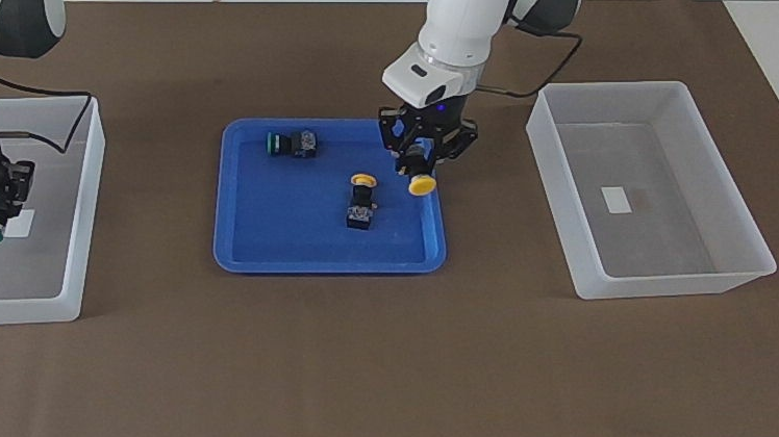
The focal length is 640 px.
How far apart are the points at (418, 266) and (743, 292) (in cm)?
46.9
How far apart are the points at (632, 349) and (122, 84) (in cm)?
88.3
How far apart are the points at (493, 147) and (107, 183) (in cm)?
62.3
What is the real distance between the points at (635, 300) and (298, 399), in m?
0.494
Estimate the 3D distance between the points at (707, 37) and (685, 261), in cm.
49.5
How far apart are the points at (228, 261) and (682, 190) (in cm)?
71.7
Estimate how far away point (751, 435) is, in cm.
80.9
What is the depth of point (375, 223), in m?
0.961
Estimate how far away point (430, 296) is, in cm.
90.4
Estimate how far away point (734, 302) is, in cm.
91.0
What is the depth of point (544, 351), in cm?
86.0
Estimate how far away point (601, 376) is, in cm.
84.1
